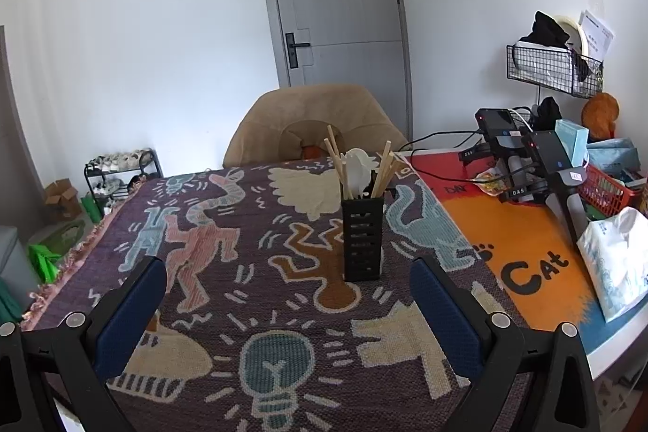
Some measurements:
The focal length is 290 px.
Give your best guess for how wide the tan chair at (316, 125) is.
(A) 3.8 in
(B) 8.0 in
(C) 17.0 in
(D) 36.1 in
B
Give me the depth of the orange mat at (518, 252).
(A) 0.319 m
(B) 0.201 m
A
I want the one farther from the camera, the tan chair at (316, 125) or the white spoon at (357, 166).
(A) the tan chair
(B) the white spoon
A
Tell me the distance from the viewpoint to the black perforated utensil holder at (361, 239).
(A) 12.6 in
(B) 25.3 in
A
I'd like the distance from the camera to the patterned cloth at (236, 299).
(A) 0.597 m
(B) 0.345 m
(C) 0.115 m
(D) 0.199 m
B
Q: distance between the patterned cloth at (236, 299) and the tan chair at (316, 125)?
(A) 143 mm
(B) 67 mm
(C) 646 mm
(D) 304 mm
C
